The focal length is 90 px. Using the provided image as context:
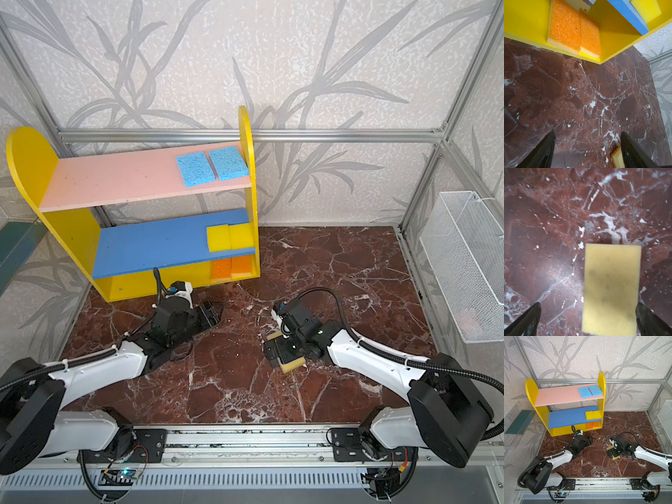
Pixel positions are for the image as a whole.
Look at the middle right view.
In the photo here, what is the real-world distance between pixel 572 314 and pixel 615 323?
72 mm

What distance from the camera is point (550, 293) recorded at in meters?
0.166

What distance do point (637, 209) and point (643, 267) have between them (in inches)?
3.07

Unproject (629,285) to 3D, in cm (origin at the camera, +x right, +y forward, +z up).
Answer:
(5.2, 11.8, -3.9)

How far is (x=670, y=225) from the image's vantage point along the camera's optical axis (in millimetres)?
126

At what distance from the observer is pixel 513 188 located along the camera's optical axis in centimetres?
18.5

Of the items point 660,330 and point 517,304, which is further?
point 517,304

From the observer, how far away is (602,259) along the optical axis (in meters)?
0.126

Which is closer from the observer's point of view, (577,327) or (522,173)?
(577,327)

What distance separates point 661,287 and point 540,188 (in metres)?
0.246

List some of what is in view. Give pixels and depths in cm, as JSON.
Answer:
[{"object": "pale yellow sponge", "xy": [611, 287], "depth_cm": 12.3}]

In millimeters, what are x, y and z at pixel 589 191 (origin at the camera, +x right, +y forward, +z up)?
(2, 151, 90)

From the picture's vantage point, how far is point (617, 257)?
121 mm

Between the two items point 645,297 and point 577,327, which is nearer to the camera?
point 645,297

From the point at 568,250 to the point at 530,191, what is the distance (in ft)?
0.424

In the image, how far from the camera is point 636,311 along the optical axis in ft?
0.303

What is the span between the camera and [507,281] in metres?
0.189

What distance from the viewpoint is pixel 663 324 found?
6.6cm
